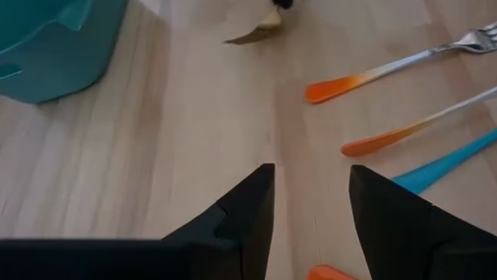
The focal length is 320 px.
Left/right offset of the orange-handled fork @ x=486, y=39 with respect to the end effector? right: 131mm
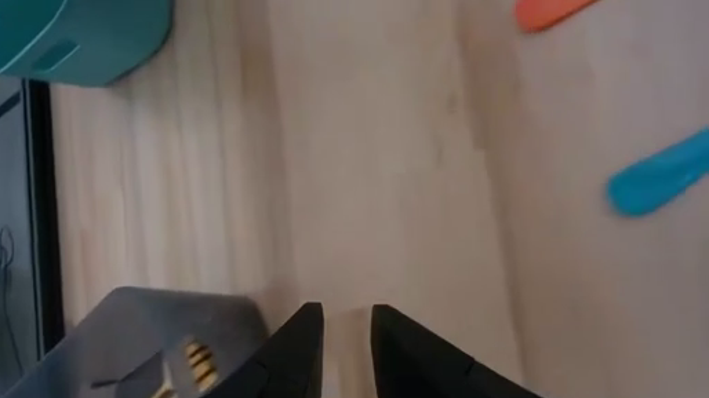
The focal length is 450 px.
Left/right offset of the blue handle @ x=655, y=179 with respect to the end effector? right: 116mm
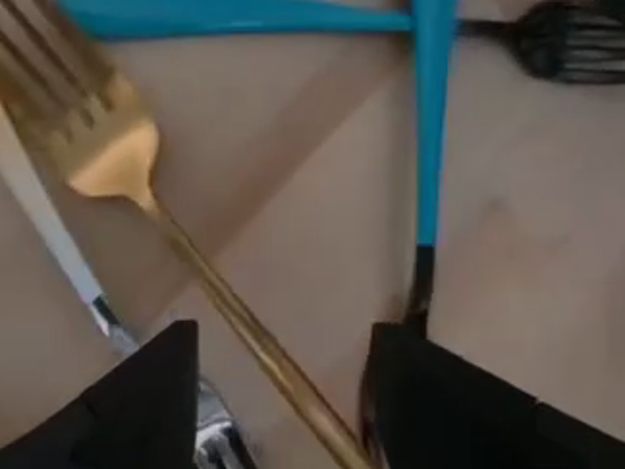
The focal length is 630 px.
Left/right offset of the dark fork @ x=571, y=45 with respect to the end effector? right: 82mm
